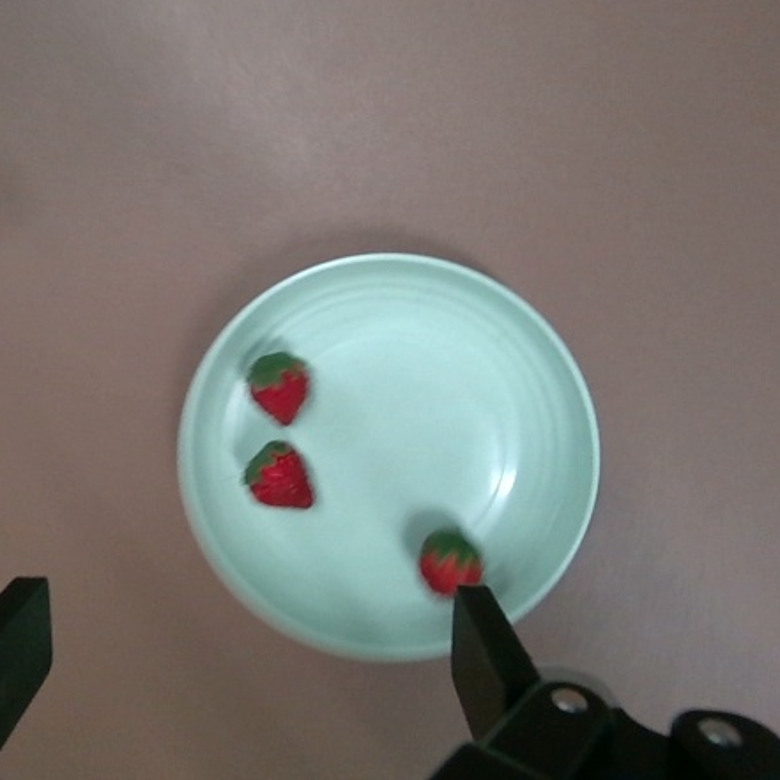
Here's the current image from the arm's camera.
fingertips to the pale mint-green plate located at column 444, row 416 along approach axis:
18.4 cm
fingertips to the small red strawberry located at column 276, row 478 along approach axis:
17.4 cm
gripper-frame up/down to the pale mint-green plate:
up by 1.9 cm
the pale mint-green plate side relative to gripper (left/right):
right
